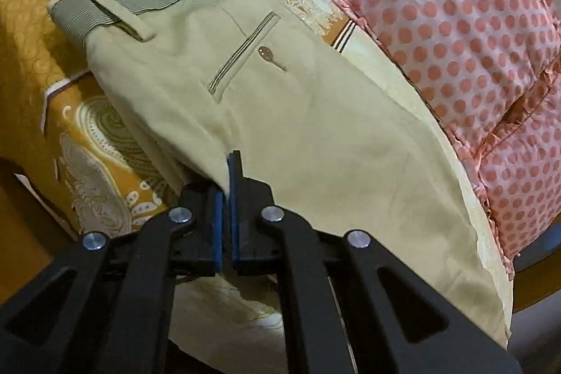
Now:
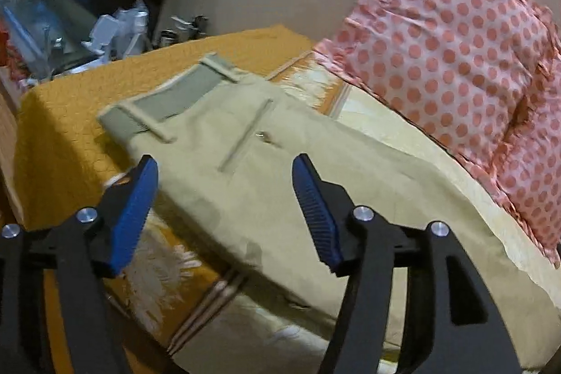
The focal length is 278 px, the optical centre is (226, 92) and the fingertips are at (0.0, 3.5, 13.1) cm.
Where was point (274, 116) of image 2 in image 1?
[279, 33]
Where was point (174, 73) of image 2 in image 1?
out of view
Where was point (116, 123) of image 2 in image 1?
[73, 12]
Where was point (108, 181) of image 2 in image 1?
[49, 89]
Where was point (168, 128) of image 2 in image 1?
[144, 22]
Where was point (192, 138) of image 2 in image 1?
[175, 41]
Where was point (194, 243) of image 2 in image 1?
[158, 186]
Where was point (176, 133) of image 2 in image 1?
[154, 30]
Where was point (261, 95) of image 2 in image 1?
[265, 6]
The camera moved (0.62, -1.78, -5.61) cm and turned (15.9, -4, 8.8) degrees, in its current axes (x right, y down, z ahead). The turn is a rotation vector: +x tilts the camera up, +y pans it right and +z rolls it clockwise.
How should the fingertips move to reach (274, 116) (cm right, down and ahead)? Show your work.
Same point in image 1: (279, 33)
Lens distortion: small
Corrected for the turn = (279, 33) rotated by (-15.9, 4, -8.8) degrees = (294, 102)
Shift in x = 294 - 274 = 20 px
Pixels from centre = 294 - 226 = 68 px
Depth = (focal length * move right - pixels from centre * move ahead) / shift = (278 * 0.62 - 68 * (-5.61)) / 20 = (172.36 - (-381.48)) / 20 = 553.84 / 20 = 27.7 cm
Right of the camera = (x - centre x) * depth / focal length = (274 - 226) * 27.7 / 278 = 4.8 cm
Down from the camera = (y - centre y) * depth / focal length = (116 - 92) * 27.7 / 278 = 2.4 cm
Offset = (right, down, depth) - fingertips = (4.8, 2.4, 27.7) - (0.0, 3.5, 13.1) = (4.8, -1.1, 14.6) cm
Between the fingers? no
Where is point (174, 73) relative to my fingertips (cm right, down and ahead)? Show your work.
Same point in image 1: out of view, so can't triangulate
Depth: about 31.6 cm
Right of the camera = (x - centre x) * depth / focal length = (174 - 226) * 31.6 / 278 = -5.9 cm
Down from the camera = (y - centre y) * depth / focal length = (73 - 92) * 31.6 / 278 = -2.2 cm
Offset = (right, down, depth) - fingertips = (-5.9, -2.2, 31.6) - (0.0, 3.5, 13.1) = (-5.9, -5.7, 18.5) cm
Between the fingers? no
